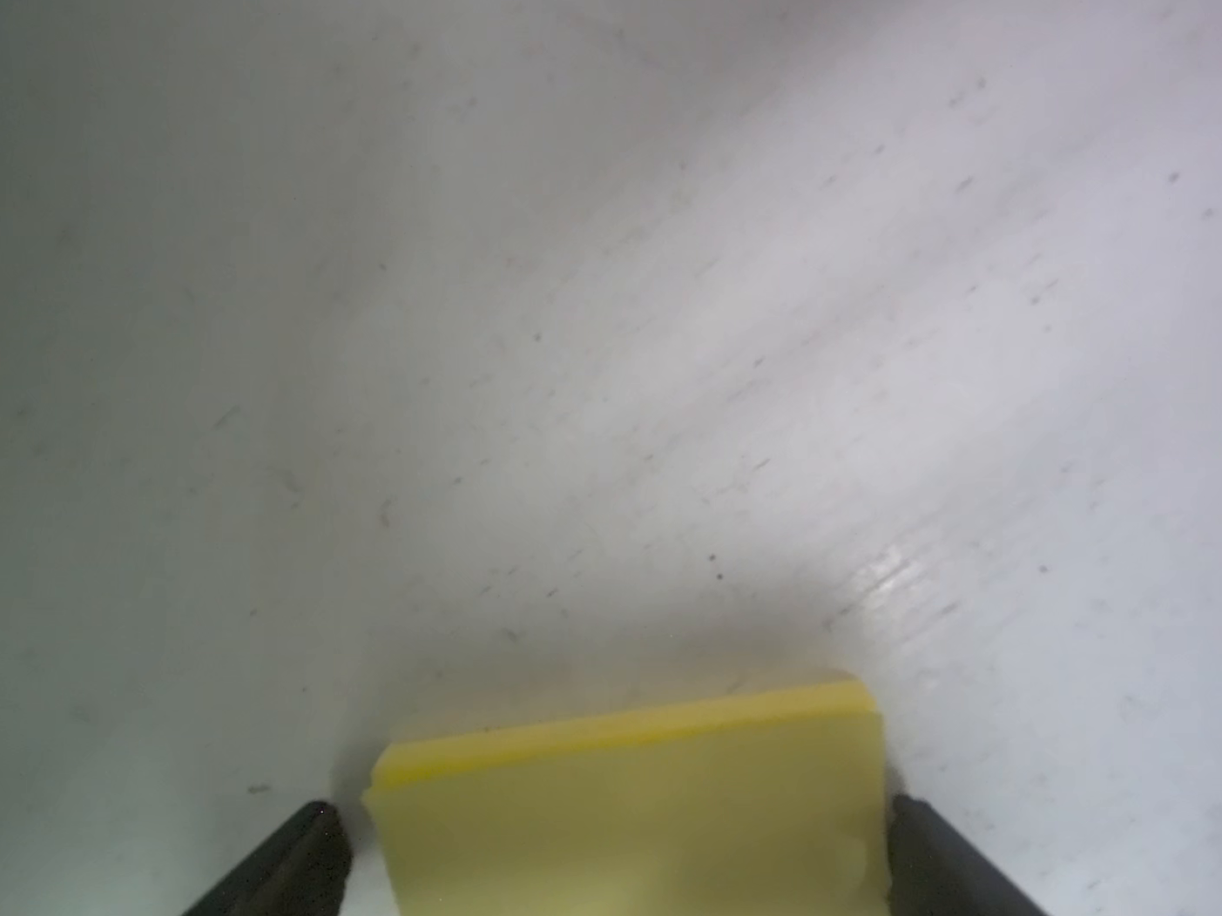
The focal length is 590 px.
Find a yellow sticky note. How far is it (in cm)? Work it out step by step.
Location: (637, 868)
Edge pixels: (390, 879), (884, 854)
Apparent size = √((884 − 390)² + (879 − 854)²) = 495 px
Physical size ≈ 7.0 cm
Depth = focal length × physical size ÷ apparent size = 590 × 7.0 ÷ 495 = 8.3 cm
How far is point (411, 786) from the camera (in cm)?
8.1
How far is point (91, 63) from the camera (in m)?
0.07
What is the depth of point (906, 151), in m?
0.07
